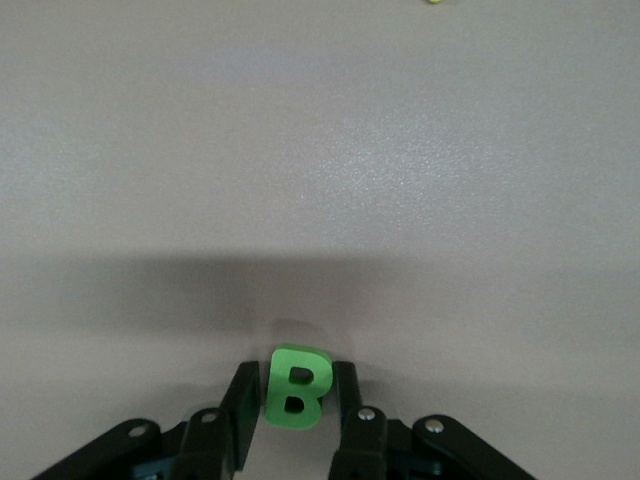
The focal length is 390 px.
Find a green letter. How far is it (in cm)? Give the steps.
Location: (301, 375)
Edges: (293, 428), (305, 347)
Size in pixels = √((305 − 293)² + (428 − 347)²) = 82 px
Physical size ≈ 3.2 cm
Distance = focal length × physical size ÷ size in pixels = 390 × 3.2 ÷ 82 = 15.2 cm
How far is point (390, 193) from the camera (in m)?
0.152
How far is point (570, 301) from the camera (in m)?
0.152
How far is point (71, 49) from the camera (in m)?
0.151
